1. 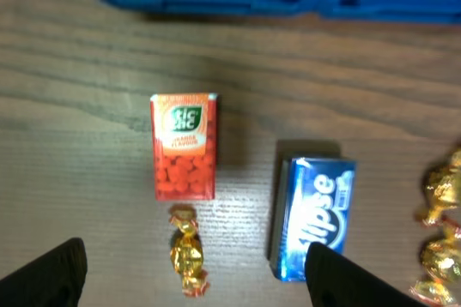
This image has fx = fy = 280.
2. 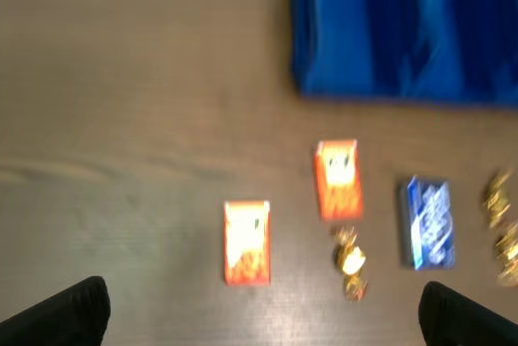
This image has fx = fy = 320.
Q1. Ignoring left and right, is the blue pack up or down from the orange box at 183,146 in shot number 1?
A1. down

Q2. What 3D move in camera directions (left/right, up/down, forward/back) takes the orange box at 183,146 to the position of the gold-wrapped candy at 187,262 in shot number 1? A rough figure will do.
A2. 2 millimetres right, 74 millimetres down and 17 millimetres forward

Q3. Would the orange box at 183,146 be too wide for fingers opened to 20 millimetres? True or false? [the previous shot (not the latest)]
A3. true

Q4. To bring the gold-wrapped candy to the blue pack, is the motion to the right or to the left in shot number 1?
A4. right

